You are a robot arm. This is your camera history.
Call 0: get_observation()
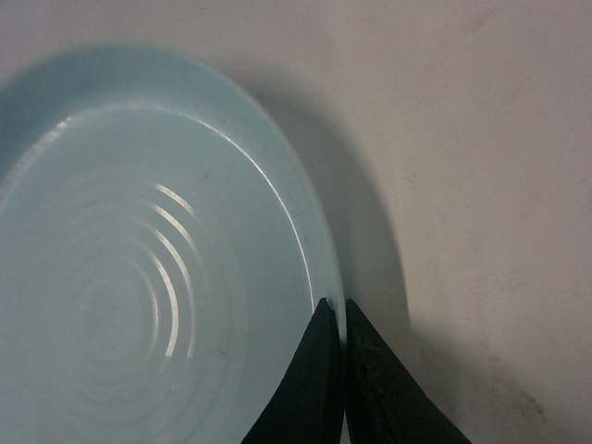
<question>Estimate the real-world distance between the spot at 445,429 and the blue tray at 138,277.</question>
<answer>Close to 98 millimetres.</answer>
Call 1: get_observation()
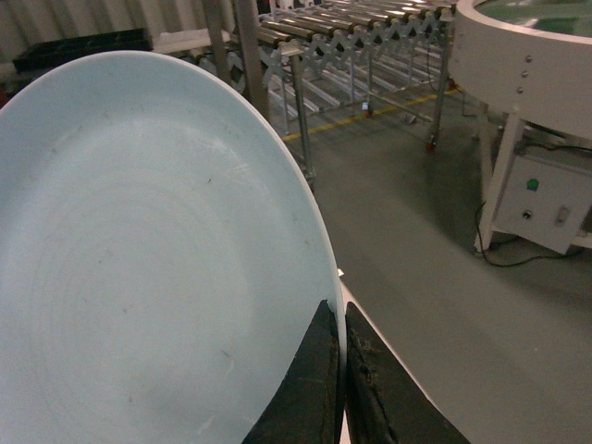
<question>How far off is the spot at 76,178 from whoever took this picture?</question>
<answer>I'd estimate 145 millimetres.</answer>
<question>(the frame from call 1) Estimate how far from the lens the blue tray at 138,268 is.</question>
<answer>Its depth is about 132 millimetres.</answer>
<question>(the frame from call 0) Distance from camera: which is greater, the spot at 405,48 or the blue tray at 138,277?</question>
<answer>The blue tray at 138,277 is deeper.</answer>
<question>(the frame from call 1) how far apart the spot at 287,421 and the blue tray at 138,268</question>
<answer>91 millimetres</answer>
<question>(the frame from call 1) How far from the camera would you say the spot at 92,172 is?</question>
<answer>It's 142 millimetres away.</answer>
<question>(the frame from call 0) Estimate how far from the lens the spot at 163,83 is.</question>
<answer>About 121 millimetres.</answer>
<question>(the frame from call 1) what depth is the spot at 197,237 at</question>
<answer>It's about 125 millimetres away.</answer>
